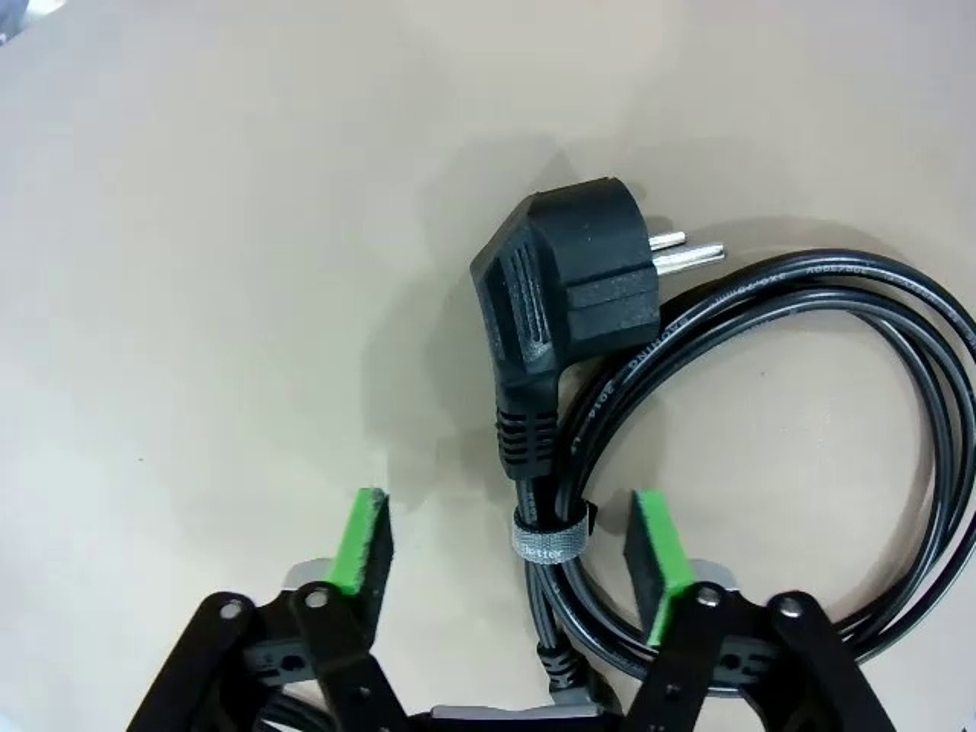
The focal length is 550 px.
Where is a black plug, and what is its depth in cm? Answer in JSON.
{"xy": [572, 299], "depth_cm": 10.3}
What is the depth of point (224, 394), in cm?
15.8
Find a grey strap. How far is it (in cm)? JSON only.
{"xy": [545, 539], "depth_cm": 13.6}
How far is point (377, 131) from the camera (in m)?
0.127
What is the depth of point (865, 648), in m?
0.145
